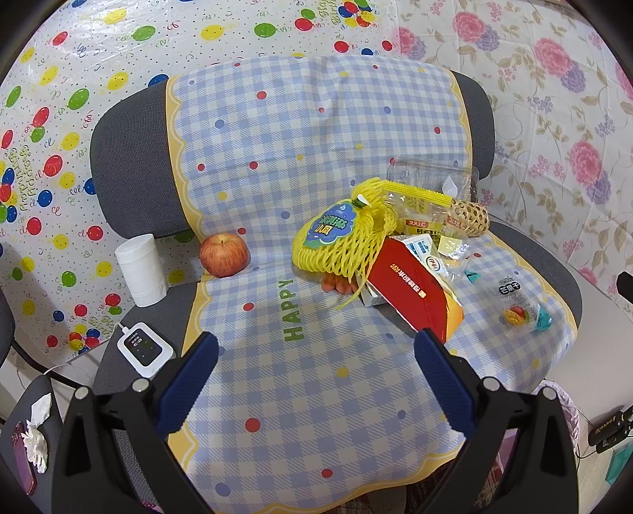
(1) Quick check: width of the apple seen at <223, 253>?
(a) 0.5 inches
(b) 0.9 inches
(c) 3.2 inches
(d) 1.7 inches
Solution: c
